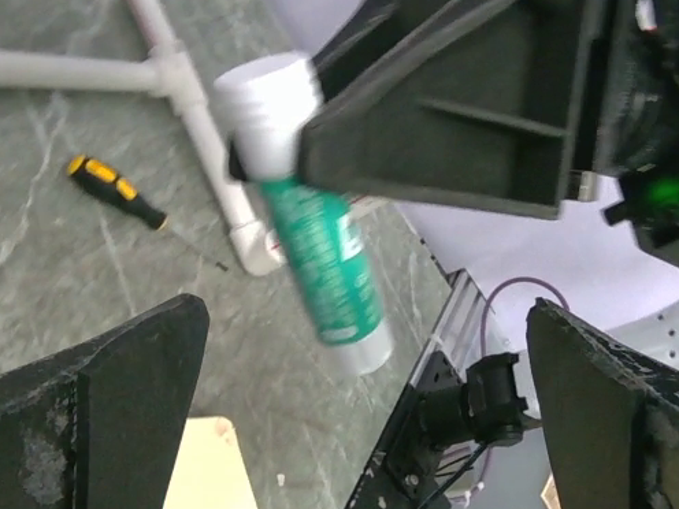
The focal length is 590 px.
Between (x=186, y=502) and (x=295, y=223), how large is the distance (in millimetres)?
376

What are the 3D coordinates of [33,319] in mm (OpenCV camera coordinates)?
(-205, 44, 416)

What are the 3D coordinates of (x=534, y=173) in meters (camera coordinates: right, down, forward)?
(0.055, -0.023, 0.162)

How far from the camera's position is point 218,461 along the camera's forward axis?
0.469 metres

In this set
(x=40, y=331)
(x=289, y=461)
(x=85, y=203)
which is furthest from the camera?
(x=289, y=461)

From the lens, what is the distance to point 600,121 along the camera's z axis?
16.8 cm

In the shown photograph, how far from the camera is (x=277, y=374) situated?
0.557 metres

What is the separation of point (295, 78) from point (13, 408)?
75mm

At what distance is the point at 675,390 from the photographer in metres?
0.084

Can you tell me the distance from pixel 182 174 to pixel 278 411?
0.235m

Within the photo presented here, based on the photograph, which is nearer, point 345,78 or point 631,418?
point 631,418

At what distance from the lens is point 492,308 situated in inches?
36.70

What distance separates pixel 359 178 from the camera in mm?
126

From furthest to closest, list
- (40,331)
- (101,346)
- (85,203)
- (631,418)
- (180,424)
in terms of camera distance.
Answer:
1. (85,203)
2. (40,331)
3. (180,424)
4. (101,346)
5. (631,418)

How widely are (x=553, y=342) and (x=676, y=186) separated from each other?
17.3 centimetres

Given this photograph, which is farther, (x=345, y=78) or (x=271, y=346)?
(x=271, y=346)

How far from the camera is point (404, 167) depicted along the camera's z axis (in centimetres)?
13.5

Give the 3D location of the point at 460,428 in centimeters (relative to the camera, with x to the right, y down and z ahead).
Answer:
(13.4, 19.1, 64.4)

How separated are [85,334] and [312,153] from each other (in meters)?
0.373

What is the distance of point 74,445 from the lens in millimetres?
92

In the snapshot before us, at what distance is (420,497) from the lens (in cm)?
63.2

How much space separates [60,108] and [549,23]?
44.1 cm

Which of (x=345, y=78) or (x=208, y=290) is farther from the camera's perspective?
(x=208, y=290)
